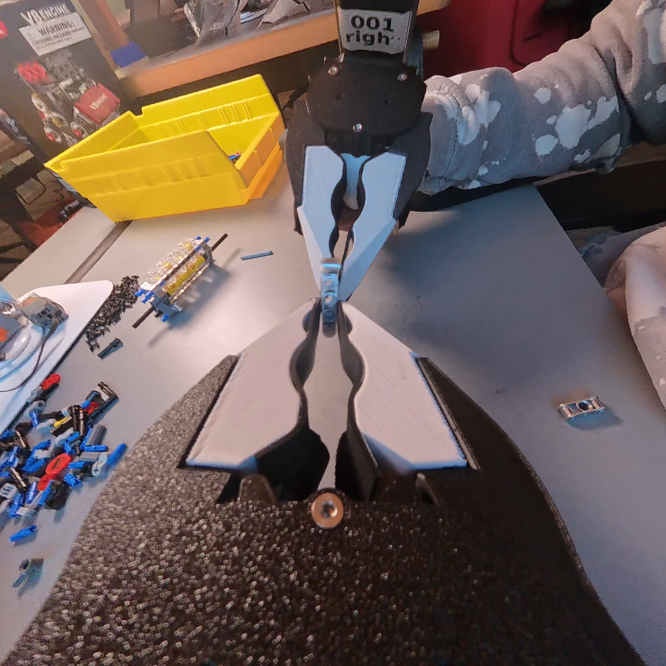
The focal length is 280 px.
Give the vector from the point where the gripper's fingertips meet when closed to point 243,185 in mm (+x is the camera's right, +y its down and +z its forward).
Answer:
(-123, -187, 229)

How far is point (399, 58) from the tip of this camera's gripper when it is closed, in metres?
0.16

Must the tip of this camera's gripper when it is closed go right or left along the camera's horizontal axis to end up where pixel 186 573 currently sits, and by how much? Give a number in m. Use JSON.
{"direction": "left", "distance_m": 0.023}

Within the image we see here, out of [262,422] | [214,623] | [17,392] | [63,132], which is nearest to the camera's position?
[214,623]

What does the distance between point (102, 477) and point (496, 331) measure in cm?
31.3

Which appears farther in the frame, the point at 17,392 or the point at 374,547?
the point at 17,392

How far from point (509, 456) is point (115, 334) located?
36.7cm

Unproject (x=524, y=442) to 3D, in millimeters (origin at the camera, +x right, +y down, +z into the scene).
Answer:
(112, 64, 164)

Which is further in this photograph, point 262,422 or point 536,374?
point 536,374

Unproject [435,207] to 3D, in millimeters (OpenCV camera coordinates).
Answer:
(115, -142, 315)

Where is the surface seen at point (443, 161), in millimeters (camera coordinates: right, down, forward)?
(102, -159, 258)

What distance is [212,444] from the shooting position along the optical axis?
0.222ft

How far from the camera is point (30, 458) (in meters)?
0.22

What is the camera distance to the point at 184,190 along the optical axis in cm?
40.8

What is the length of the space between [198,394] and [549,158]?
0.37 m

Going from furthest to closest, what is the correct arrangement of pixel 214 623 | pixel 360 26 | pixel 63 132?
pixel 63 132
pixel 360 26
pixel 214 623

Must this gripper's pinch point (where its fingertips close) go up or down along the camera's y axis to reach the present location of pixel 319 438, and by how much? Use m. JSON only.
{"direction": "down", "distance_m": 0.087}

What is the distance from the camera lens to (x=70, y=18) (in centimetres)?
44.4

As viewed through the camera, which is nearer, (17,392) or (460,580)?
(460,580)

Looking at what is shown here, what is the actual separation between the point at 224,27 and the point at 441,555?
0.89m

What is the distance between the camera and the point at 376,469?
71 mm

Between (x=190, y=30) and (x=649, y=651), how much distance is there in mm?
1201

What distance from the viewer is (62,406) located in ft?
0.85

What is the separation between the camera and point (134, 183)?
1.341 feet

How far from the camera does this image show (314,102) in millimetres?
176

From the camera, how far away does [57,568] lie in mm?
177

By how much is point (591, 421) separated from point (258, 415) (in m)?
0.19
